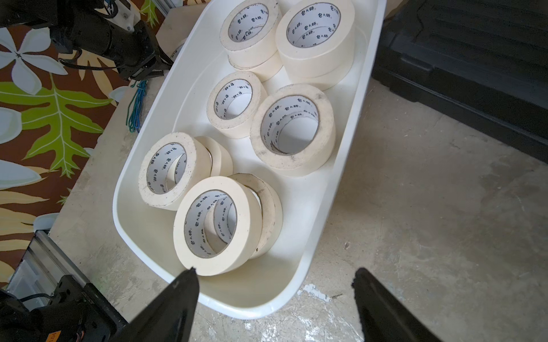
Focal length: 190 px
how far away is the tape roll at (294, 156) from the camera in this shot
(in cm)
about 23.4 centimetres
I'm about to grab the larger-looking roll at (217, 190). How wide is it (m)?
about 0.121 metres
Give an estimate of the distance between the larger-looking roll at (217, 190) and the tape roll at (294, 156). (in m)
about 0.110 metres
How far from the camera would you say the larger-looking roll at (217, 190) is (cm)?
about 25.8 centimetres
